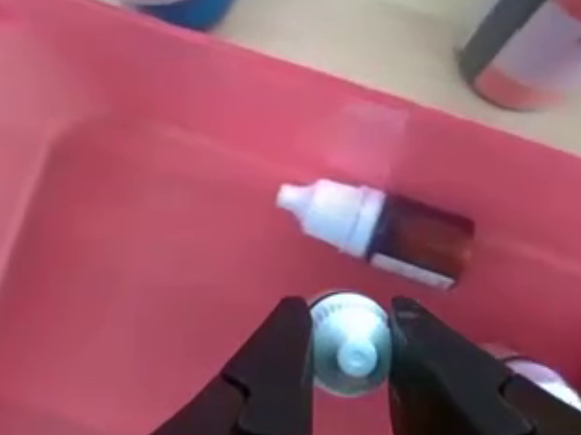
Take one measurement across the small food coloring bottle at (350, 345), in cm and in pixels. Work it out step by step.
True span ~ 1.8 cm
Edge pixels: (350, 293), (350, 396)
Span in the image = 396 - 293 = 103 px
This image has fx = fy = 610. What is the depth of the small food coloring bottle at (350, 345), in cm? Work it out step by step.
Depth = focal length * true span / span in the image = 610 * 1.8 / 103 = 10.7 cm
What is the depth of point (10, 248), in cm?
16.6
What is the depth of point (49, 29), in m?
0.121
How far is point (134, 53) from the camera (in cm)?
11.8
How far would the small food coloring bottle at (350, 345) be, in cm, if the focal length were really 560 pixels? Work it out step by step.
Depth = focal length * true span / span in the image = 560 * 1.8 / 103 = 9.8 cm
